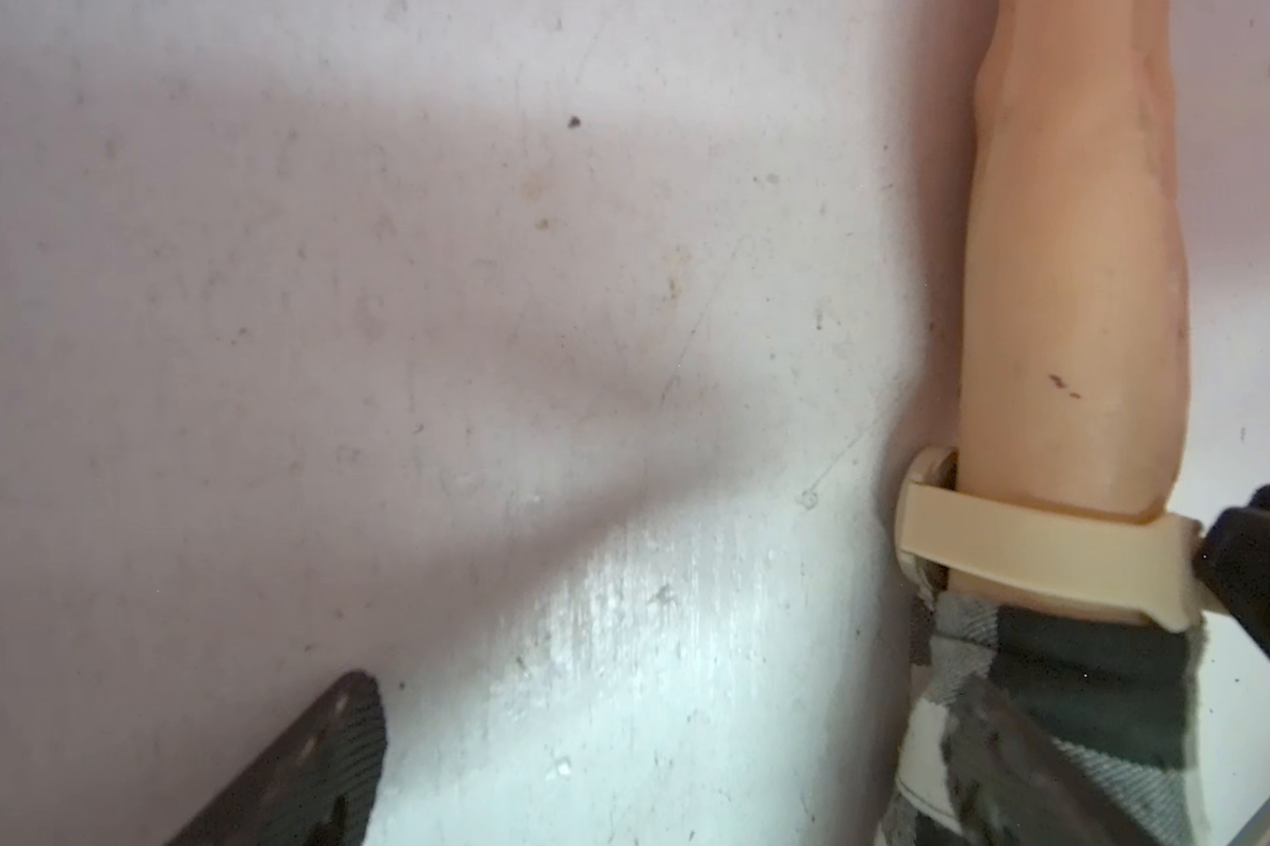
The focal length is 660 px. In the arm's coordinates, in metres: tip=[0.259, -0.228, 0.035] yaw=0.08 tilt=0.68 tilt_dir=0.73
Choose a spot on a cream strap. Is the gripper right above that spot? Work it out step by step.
Cream strap: at (1032, 546)
Going straight down, the gripper lands at: (579, 645)
Error right in the image ≈ 0.082 m
Error up in the image ≈ 0.009 m
Image right, in the arm's axes = (cos(yaw), sin(yaw)) = (cos(0.08), sin(0.08)) = (0.997, 0.080)
Image up, in the arm's axes = (-sin(yaw), cos(yaw)) = (-0.080, 0.997)
Move = error right × image right + error up × image up = 0.082 × (0.997, 0.080) + 0.009 × (-0.080, 0.997) = (0.081, 0.016) m
Target = tip + move = (0.259, -0.228) + (0.081, 0.016) = (0.340, -0.212) m
Distance to move = √(0.081² + 0.016²) = 0.083 m
Lined up (within 0.02 m)? 0.083 ≥ 0.02, so no
